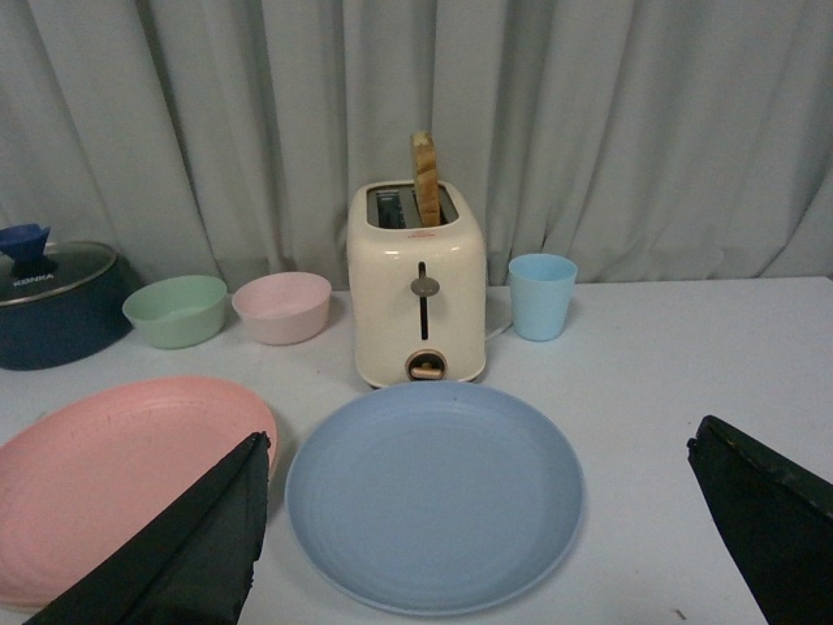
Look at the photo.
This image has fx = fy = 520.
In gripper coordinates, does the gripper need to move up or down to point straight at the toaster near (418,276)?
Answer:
down
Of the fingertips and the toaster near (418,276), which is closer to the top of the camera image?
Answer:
the toaster near (418,276)
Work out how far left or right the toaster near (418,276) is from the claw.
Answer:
left by 0.8 centimeters
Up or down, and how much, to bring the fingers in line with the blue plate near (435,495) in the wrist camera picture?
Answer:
down by 25.5 centimeters
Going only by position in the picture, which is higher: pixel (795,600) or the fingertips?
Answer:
the fingertips
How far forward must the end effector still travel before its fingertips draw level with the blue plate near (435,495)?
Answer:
20.8 centimeters
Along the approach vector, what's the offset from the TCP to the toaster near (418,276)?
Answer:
33.3 centimeters
